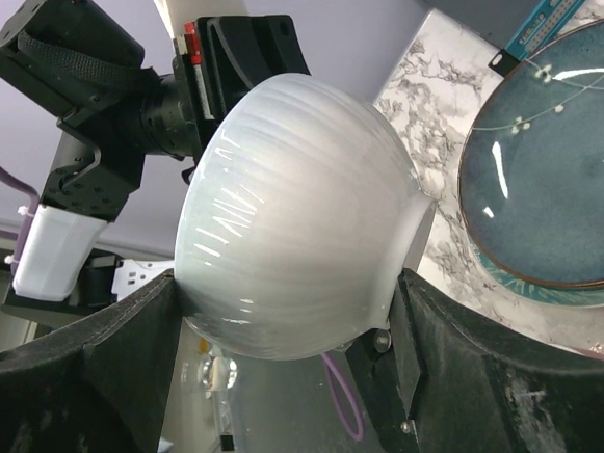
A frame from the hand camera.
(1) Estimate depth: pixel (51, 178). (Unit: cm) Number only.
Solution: 30.5
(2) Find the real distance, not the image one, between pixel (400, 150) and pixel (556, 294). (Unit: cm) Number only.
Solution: 25.8
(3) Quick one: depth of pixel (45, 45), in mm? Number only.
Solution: 223
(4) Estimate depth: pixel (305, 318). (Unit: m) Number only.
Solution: 0.129
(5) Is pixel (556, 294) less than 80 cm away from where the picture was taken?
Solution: Yes.
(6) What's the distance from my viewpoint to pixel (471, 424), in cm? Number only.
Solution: 7.7
